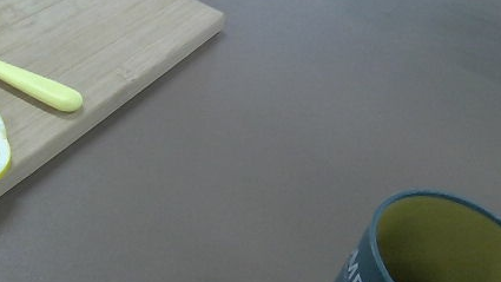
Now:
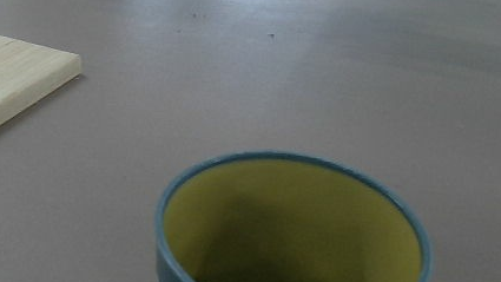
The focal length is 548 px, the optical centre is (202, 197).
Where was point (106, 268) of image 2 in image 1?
[259, 230]
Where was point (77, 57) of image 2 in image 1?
[222, 15]
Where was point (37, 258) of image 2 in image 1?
[206, 212]
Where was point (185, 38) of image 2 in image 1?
[310, 4]
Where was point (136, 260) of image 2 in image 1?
[281, 227]
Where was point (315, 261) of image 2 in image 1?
[447, 272]
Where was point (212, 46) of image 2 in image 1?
[334, 18]
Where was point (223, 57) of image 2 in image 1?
[344, 32]
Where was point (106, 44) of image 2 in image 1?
out of view
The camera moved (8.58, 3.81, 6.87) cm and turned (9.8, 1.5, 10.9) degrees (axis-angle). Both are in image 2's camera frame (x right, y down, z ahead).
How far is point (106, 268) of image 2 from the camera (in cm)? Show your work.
Same point in image 1: (259, 230)
Lens distortion: small
Corrected for the turn = (259, 230) rotated by (-9.8, -1.5, -10.9) degrees = (260, 315)
Shift in x = 260 - 106 = 154 px
Pixels from centre = 260 - 202 = 58 px
Depth = (focal length × move right - pixels from centre × move ahead) / shift = (548 × 8.58 - 58 × 6.87) / 154 = (4701.84 - 398.46) / 154 = 4303.38 / 154 = 27.9 cm
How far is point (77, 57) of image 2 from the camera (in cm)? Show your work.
Same point in image 1: (222, 15)
Lens distortion: small
Corrected for the turn = (222, 15) rotated by (-9.8, -1.5, -10.9) degrees = (182, 115)
Shift in x = 182 - 77 = 105 px
Pixels from centre = 182 - 202 = -20 px
Depth = (focal length × move right - pixels from centre × move ahead) / shift = (548 × 8.58 - (-20) × 6.87) / 105 = (4701.84 - (-137.4)) / 105 = 4839.24 / 105 = 46.1 cm
